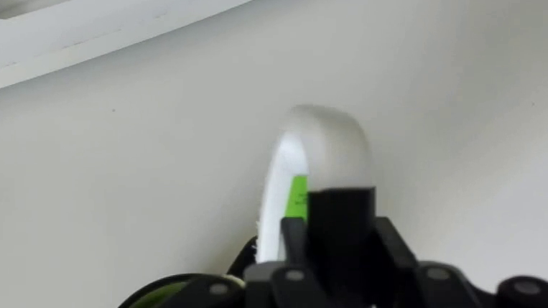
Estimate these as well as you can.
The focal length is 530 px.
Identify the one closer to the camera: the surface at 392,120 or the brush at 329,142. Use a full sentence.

Looking at the surface at 392,120 and the brush at 329,142, the camera sits closer to the brush at 329,142.

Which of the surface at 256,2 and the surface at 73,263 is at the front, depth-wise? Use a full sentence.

Of the two, the surface at 256,2 and the surface at 73,263, the one nearest the camera is the surface at 73,263.

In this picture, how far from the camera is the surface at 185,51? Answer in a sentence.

The camera's distance to the surface at 185,51 comes out to 18.0 inches.

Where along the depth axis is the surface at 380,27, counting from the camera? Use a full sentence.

Seen from the camera, the surface at 380,27 lies at a depth of 19.3 inches.

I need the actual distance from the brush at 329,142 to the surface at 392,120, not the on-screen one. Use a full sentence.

The segment joining the brush at 329,142 and the surface at 392,120 has a length of 11.2 inches.

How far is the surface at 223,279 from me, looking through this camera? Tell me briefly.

The surface at 223,279 is at a depth of 4.7 inches.

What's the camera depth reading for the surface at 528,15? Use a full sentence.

Along the camera's viewing axis, the surface at 528,15 is 20.3 inches out.

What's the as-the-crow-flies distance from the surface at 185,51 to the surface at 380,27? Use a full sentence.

A string stretched from the surface at 185,51 to the surface at 380,27 would measure 6.9 inches.

